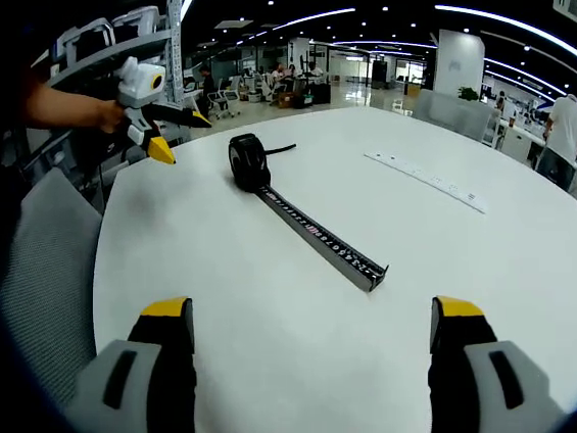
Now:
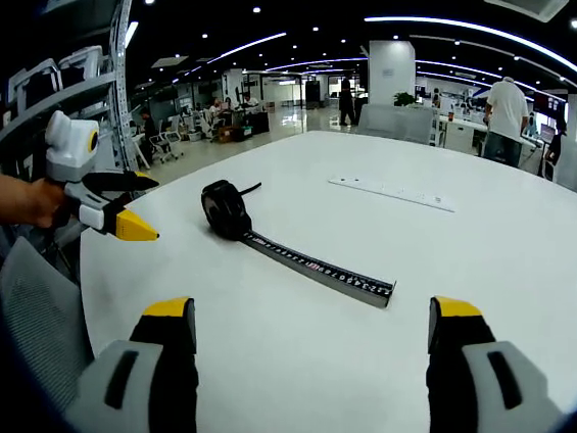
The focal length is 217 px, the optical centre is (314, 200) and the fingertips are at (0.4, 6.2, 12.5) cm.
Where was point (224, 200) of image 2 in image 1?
[245, 151]
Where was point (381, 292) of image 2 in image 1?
[369, 274]
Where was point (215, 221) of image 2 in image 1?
[237, 171]
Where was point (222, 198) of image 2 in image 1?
[243, 149]
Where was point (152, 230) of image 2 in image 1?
[172, 157]
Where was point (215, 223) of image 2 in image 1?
[237, 173]
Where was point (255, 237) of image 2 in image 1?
[269, 192]
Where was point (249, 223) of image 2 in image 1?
[268, 178]
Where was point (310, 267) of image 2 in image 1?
[309, 229]
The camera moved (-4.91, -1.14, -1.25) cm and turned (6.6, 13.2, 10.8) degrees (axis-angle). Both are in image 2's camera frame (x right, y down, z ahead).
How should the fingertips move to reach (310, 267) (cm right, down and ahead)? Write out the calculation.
Match in image 1: (309, 229)
Lens distortion: small
With the camera's turn undone = (309, 229) rotated by (-6.6, -13.2, -10.8) degrees = (266, 262)
Parallax in x = 266 - 310 = -44 px
Pixels from centre = 266 - 314 = -48 px
Depth = (focal length * move right - pixels from centre * move ahead) / parallax = (217 * (-4.91) - (-48) * (-1.25)) / (-44) = (-1065.47 - 60) / (-44) = -1125.47 / (-44) = 25.6 cm
Right of the camera: about -0.5 cm
Down from the camera: about 8.2 cm
From the fingertips = (right, down, depth) - fingertips = (-0.5, 8.2, 25.6) - (0.4, 6.2, 12.5) = (-0.9, 2.0, 13.1) cm
Between the fingers? no
